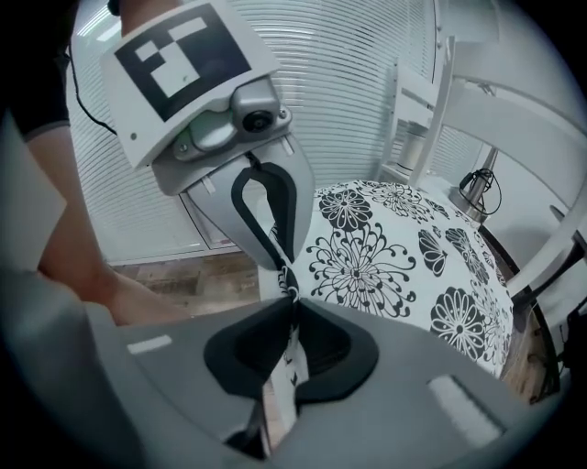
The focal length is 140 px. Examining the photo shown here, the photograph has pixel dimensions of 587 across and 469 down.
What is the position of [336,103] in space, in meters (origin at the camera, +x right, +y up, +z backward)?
(0.137, 0.438, -0.371)

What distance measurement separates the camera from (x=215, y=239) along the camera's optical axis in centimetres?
63.1

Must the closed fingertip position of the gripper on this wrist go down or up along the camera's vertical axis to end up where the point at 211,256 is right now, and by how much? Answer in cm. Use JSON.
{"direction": "down", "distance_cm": 10.1}

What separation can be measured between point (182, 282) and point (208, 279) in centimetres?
16.8

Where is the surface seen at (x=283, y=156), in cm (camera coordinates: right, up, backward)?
(-1.0, 5.6, -9.9)

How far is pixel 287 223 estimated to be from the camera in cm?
11.9

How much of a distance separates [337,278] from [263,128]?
0.145m

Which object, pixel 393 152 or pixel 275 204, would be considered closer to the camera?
pixel 275 204

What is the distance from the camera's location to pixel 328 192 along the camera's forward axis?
0.232 m

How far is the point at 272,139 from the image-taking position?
91 millimetres

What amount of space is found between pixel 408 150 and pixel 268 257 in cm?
55.3

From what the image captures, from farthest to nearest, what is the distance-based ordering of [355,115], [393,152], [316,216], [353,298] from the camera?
[393,152] > [355,115] > [316,216] > [353,298]

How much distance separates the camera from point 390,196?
216 millimetres

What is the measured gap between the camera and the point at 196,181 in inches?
3.22

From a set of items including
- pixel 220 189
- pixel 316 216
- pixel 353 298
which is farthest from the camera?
pixel 316 216

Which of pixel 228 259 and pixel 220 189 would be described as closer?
pixel 220 189

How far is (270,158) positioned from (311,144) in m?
0.463

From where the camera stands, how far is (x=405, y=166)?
388mm

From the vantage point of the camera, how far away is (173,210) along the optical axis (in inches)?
18.80

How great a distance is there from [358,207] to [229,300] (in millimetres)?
657

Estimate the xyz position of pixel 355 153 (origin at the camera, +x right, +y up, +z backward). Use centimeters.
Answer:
(24.7, 31.8, -51.5)

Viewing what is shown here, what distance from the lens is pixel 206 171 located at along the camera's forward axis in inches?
3.20

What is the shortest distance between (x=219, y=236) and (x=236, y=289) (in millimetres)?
270

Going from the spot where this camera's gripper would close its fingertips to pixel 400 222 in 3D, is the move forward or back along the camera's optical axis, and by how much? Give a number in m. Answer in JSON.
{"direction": "forward", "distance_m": 0.059}

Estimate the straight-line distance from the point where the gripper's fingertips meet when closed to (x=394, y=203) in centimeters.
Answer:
21.4

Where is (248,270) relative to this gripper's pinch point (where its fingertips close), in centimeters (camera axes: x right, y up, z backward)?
(-24.2, -16.2, -56.3)

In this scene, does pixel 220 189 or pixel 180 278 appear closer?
pixel 220 189
